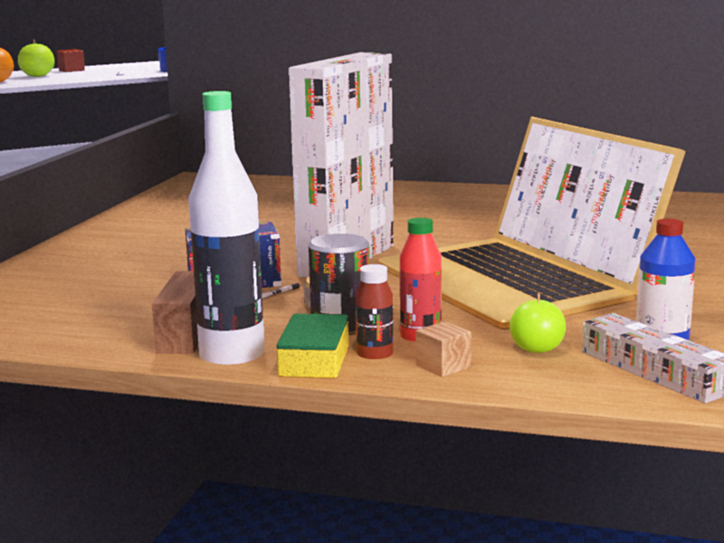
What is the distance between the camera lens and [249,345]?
1230 millimetres

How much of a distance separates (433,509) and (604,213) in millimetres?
1037

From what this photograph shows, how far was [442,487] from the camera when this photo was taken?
229.6 centimetres

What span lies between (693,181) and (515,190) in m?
0.500

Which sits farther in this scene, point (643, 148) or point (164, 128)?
point (164, 128)

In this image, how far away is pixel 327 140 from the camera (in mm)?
1459

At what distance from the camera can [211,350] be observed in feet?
4.029

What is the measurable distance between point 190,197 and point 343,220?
370mm

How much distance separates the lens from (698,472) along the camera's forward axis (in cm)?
213.5

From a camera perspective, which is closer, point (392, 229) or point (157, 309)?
point (157, 309)

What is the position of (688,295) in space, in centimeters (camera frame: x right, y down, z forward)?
(37.6, 2.8, 124.5)

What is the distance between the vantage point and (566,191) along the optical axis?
1544 millimetres

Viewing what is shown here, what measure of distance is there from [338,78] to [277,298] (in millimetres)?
309

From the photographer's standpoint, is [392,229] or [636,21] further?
[636,21]

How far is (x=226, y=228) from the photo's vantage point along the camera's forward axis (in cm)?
118.1

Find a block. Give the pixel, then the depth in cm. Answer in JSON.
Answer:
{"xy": [176, 316], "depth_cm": 124.7}

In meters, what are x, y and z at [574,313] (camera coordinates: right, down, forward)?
(0.267, 0.053, 1.361)

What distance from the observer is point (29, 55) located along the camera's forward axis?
2.293m
